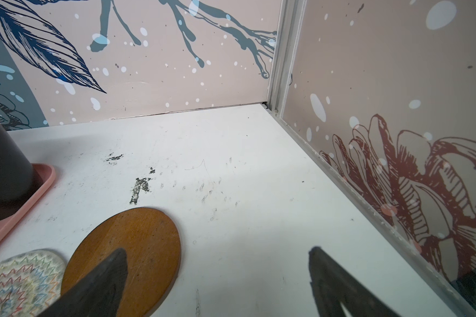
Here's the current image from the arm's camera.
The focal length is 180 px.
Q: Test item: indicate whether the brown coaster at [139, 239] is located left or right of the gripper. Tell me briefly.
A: Hmm, left.
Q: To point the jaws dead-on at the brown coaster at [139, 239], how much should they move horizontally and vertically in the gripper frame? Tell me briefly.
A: The gripper should go 8.5 cm left and 8.3 cm down.
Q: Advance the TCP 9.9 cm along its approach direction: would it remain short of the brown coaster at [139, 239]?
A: no
